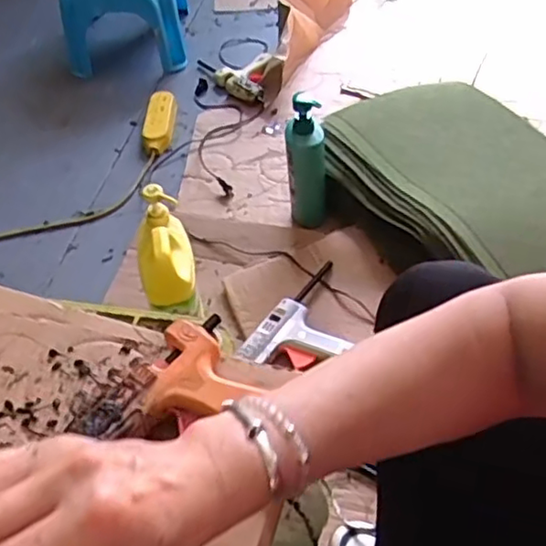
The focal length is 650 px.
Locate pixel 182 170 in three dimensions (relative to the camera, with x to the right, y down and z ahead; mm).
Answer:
(-182, -207, 1302)

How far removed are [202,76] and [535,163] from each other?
80.1 cm

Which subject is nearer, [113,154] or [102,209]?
[102,209]

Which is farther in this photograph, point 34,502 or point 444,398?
point 444,398

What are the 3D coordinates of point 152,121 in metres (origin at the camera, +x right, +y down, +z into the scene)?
(-0.263, -0.332, 1.407)

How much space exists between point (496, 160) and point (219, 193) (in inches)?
19.97

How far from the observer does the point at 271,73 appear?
4.583ft

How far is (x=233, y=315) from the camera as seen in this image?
1.044 metres

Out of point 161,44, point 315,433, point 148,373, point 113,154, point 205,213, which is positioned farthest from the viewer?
point 161,44

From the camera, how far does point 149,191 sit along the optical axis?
897mm

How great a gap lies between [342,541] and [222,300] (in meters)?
0.422

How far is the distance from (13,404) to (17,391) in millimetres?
12

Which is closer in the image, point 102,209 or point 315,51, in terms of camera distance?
point 102,209

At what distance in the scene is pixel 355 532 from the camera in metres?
0.775

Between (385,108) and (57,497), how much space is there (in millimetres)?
1051

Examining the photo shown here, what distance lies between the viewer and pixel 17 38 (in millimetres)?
1677

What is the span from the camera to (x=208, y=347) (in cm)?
57.3

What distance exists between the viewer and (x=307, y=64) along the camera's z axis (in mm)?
1532

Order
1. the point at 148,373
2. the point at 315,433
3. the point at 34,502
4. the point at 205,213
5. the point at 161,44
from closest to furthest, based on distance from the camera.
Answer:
the point at 34,502 → the point at 315,433 → the point at 148,373 → the point at 205,213 → the point at 161,44

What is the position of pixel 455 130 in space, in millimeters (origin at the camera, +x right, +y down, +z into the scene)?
(312, -244, 1094)

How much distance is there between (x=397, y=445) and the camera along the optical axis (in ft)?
1.208

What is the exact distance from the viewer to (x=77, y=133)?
1355 mm

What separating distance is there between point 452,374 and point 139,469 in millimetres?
176
